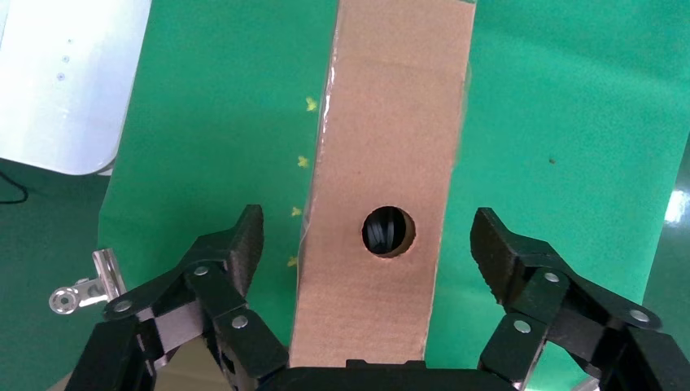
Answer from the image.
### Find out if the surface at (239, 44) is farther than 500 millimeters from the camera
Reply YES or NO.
NO

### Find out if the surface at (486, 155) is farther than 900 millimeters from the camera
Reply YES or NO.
NO

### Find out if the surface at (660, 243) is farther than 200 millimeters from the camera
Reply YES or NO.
YES

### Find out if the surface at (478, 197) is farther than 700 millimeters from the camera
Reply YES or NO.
NO

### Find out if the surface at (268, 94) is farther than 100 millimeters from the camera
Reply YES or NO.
YES

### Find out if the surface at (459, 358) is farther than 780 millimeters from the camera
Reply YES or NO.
NO

